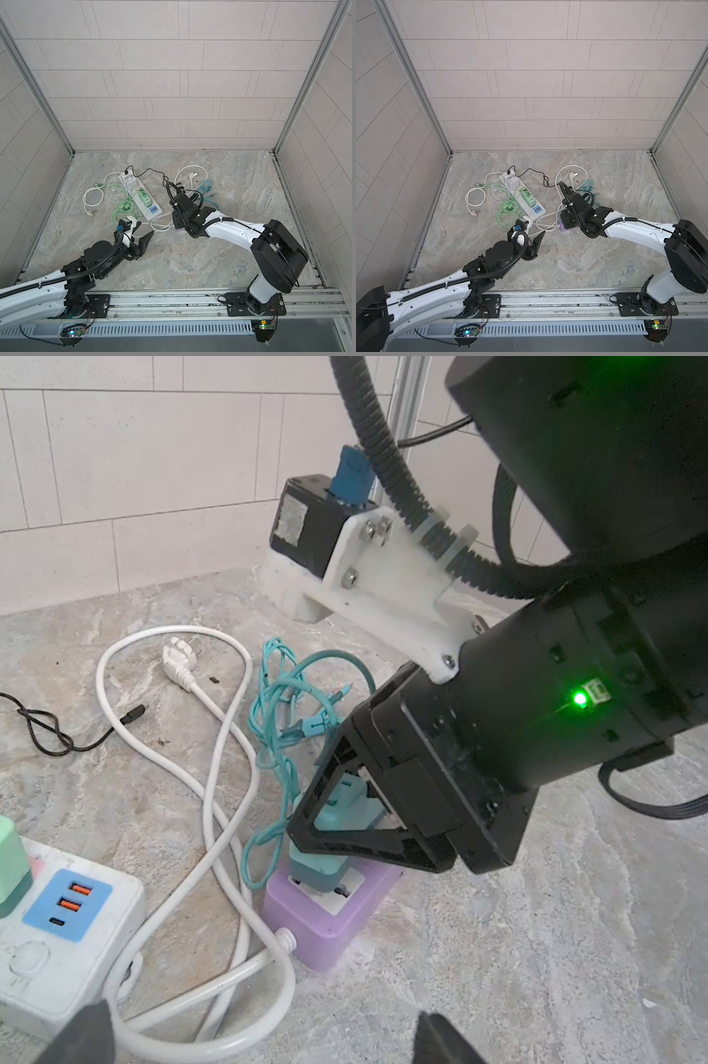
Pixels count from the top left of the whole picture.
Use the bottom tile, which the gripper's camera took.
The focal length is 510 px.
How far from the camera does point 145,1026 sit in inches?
8.93

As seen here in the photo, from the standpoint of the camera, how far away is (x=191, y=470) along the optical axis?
634 mm

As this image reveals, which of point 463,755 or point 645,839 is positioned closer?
point 463,755

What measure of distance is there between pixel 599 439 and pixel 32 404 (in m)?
0.567

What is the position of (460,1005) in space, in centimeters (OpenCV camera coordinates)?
(5.5, 15.1, 28.4)

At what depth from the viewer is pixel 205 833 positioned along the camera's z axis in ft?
1.071

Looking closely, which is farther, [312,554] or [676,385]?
[312,554]

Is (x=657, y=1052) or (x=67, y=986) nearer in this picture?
(x=67, y=986)

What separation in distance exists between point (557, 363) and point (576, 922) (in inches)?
12.55

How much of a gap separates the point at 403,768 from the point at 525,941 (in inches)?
8.12

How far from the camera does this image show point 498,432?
12.7cm

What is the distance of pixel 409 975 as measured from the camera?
0.952ft

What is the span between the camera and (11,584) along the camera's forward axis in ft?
1.726

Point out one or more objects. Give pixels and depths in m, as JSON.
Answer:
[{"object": "teal plug", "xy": [326, 863], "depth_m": 0.253}, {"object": "purple socket block", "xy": [332, 923], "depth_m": 0.270}]

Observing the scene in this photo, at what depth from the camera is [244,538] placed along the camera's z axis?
2.431 feet

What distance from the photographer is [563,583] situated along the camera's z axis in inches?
7.05

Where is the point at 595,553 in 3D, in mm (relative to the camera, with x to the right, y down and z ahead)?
(58, -36, 143)

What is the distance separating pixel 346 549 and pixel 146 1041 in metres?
0.194
